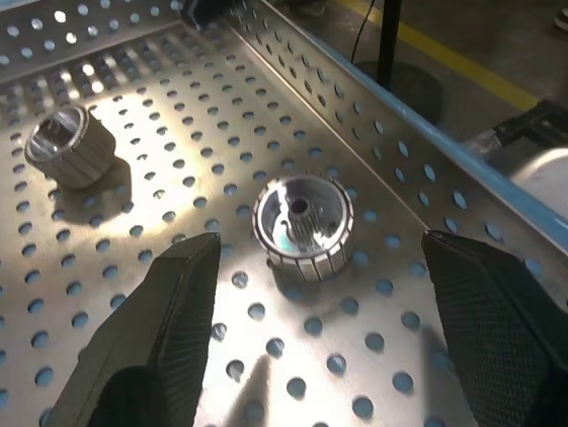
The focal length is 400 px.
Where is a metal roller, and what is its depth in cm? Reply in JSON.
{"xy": [70, 147], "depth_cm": 17.0}
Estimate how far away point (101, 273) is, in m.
0.157
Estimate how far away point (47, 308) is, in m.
0.150
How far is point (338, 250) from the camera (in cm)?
14.0
